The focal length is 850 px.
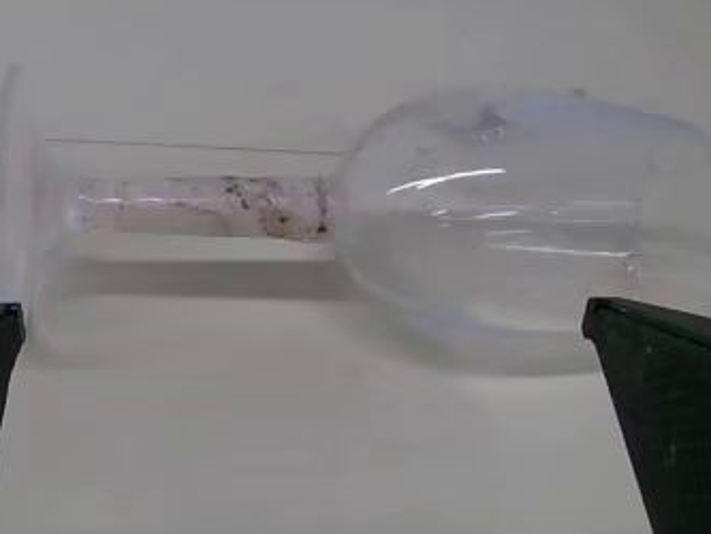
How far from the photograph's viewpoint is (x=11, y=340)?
0.311 feet

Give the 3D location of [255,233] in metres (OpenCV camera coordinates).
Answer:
(-0.029, -0.009, 0.239)

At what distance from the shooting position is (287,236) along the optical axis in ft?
0.794

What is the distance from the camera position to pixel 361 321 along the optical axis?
0.849 ft

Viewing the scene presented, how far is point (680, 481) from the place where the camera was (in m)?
0.090

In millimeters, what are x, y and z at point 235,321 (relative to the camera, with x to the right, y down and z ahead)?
(-36, 16, 248)

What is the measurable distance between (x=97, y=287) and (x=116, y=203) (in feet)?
0.109

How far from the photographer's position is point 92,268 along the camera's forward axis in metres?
0.250

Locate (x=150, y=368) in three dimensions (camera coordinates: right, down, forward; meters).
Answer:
(-0.057, 0.028, 0.229)

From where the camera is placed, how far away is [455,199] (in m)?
0.232

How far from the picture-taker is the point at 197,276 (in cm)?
25.7

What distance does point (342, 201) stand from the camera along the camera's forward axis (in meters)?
0.238

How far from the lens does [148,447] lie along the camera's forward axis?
210 mm
